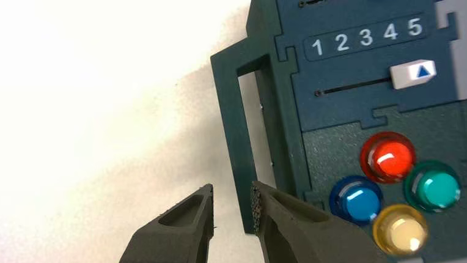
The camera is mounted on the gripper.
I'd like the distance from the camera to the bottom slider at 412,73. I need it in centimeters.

Around 15.0 centimeters

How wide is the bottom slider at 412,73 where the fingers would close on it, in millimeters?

Around 15 millimeters

